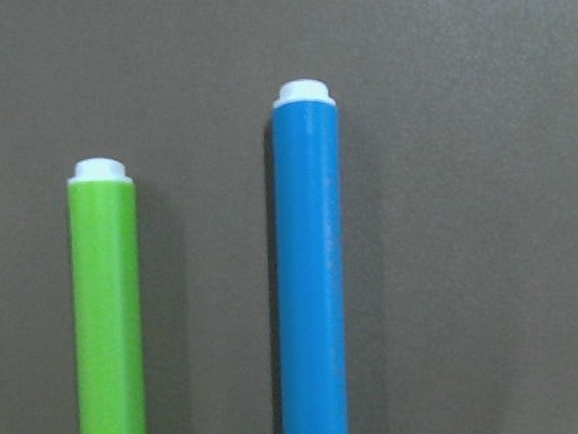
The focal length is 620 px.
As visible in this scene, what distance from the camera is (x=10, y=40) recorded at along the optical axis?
0.162 metres

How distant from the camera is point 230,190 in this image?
6.20 inches

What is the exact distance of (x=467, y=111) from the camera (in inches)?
6.23

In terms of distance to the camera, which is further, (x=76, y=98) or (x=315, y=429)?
(x=76, y=98)

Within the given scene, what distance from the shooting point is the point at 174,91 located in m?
0.160

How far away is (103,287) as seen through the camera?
143mm

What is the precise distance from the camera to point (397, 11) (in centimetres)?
16.1

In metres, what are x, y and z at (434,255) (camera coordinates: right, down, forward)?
(0.037, 0.010, 0.155)

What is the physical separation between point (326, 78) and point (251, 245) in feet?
0.153

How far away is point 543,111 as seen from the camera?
15.8cm

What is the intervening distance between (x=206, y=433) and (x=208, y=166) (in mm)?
68

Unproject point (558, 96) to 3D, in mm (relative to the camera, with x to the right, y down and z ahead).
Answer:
(68, -30, 158)

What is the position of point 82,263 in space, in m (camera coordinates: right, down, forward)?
(-0.049, 0.011, 0.144)

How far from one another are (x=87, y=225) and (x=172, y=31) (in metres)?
0.055

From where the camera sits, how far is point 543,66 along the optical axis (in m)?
0.159

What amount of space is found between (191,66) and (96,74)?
25 millimetres

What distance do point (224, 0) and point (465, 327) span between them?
0.104 meters

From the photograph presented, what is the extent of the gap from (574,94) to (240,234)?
0.092 metres

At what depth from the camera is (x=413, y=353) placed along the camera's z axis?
15.4 cm

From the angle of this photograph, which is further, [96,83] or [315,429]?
[96,83]
